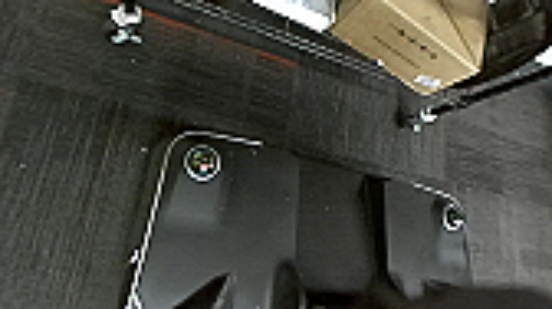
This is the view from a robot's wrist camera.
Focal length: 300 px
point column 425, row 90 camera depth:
73 cm
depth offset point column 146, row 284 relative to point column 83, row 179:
-25 cm
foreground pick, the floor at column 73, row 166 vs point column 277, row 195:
Point column 277, row 195
